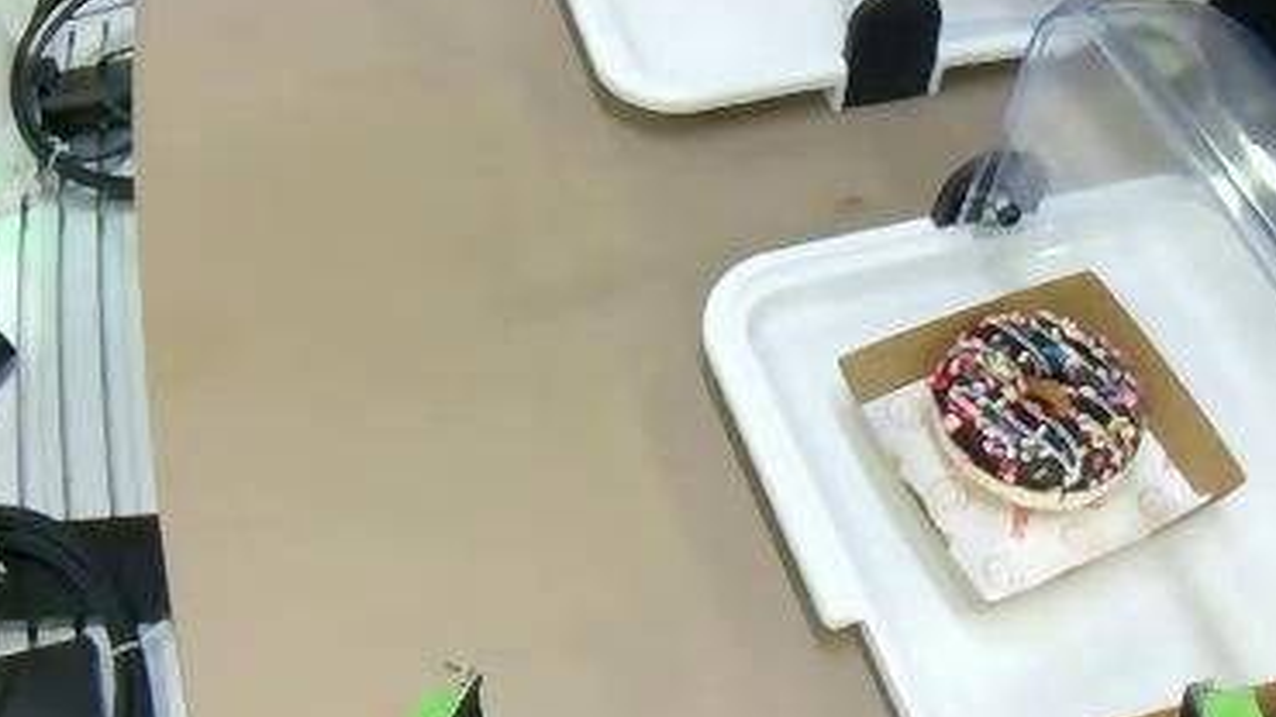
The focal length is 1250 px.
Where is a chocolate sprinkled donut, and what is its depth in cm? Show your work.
Position in the image: (1039, 398)
Edge pixels: (939, 410), (1139, 410)
Apparent span = 1139 - 939 = 200 px
True span ≈ 8.9 cm
Depth = focal length · true span / apparent span = 1250 · 8.9 / 200 = 55.6 cm
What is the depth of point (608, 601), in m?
0.50
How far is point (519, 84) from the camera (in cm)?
65.4
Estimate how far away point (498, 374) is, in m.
0.55
